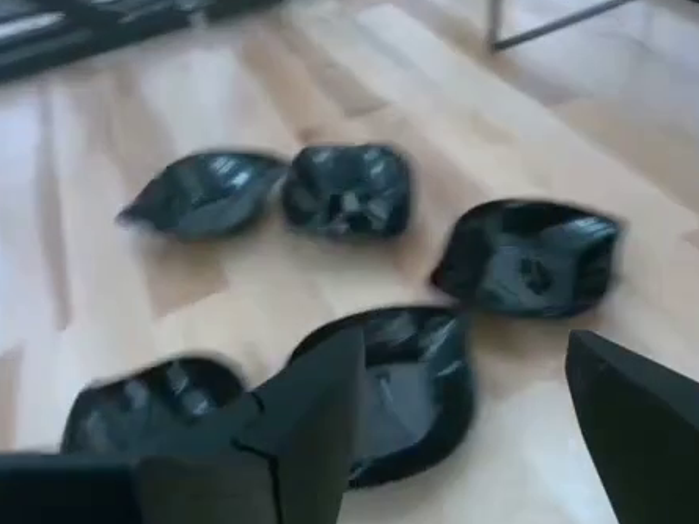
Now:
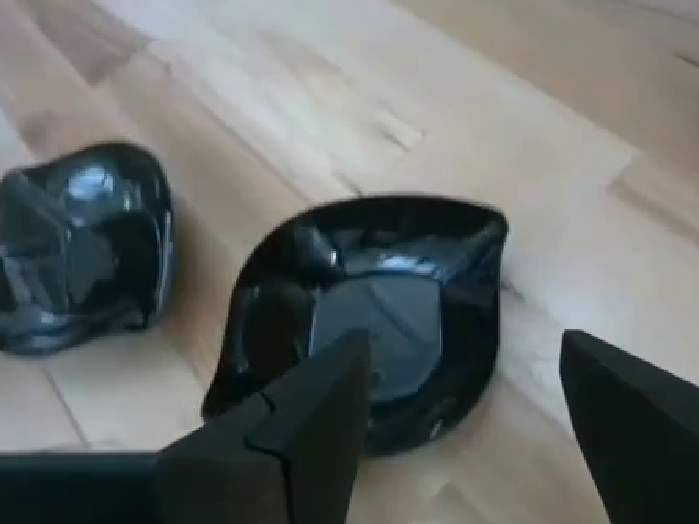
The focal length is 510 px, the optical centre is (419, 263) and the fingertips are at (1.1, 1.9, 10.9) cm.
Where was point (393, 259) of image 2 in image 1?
[550, 232]
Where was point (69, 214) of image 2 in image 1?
[349, 173]
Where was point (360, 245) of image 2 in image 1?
[531, 222]
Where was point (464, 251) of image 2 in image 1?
[593, 238]
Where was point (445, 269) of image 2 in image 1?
[580, 244]
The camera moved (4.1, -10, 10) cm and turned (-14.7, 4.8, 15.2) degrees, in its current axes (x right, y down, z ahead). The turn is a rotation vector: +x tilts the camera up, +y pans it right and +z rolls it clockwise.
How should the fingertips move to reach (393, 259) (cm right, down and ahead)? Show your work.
Same point in image 1: (550, 232)
Lens distortion: small
Corrected for the turn = (550, 232) rotated by (14.7, -4.8, -15.2) degrees = (481, 69)
Shift in y = 69 - 259 = -190 px
Pixels from centre = 69 - 263 = -194 px
Depth = (focal length × move down - pixels from centre × move ahead) / shift = (510 × (-10) - (-194) × 10) / (-190) = (-5100 - (-1940)) / (-190) = -3160 / (-190) = 16.6 cm
Right of the camera = (x - centre x) × depth / focal length = (393 - 419) × 16.6 / 510 = -0.8 cm
Down from the camera = (y - centre y) × depth / focal length = (259 - 263) × 16.6 / 510 = -0.1 cm
From the fingertips = (right, down, depth) - fingertips = (-0.8, -0.1, 16.6) - (1.1, 1.9, 10.9) = (-1.9, -2.0, 5.7) cm
Between the fingers? no
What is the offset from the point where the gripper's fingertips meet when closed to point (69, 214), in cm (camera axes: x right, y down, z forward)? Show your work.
Same point in image 1: (349, 173)
Lens distortion: small
Corrected for the turn = (349, 173) rotated by (14.7, -4.8, -15.2) degrees = (256, 58)
Shift in x = 256 - 69 = 187 px
Pixels from centre = 256 - 419 = -163 px
Depth = (focal length × move right - pixels from centre × move ahead) / shift = (510 × 4.1 - (-163) × 10) / 187 = (2091 - (-1630)) / 187 = 3721 / 187 = 19.9 cm
Right of the camera = (x - centre x) × depth / focal length = (69 - 419) × 19.9 / 510 = -13.7 cm
Down from the camera = (y - centre y) × depth / focal length = (214 - 263) × 19.9 / 510 = -1.9 cm
From the fingertips = (right, down, depth) - fingertips = (-13.7, -1.9, 19.9) - (1.1, 1.9, 10.9) = (-14.8, -3.8, 9.0) cm
Between the fingers? no
